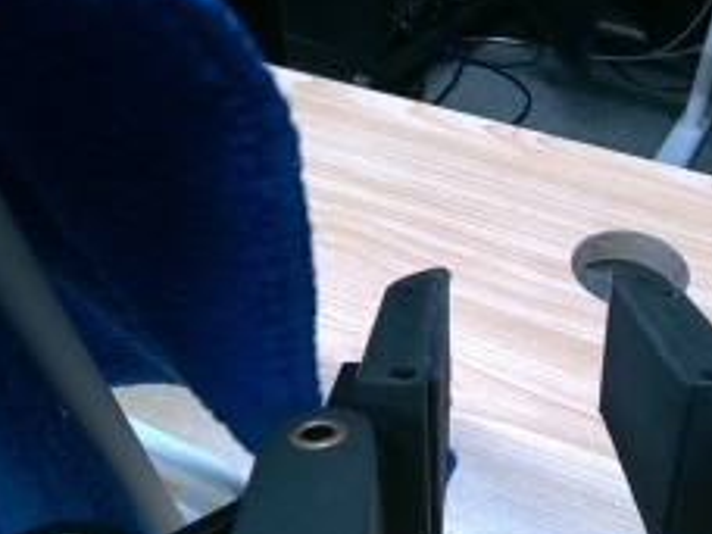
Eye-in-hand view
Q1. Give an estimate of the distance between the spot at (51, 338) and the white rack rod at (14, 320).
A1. ~0.6 centimetres

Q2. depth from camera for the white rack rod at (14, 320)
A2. Maybe 10.7 centimetres.

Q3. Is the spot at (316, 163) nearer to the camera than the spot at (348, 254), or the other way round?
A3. The nearer one is the spot at (348, 254).

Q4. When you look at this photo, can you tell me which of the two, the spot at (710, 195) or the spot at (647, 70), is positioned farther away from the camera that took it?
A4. The farther one is the spot at (647, 70).

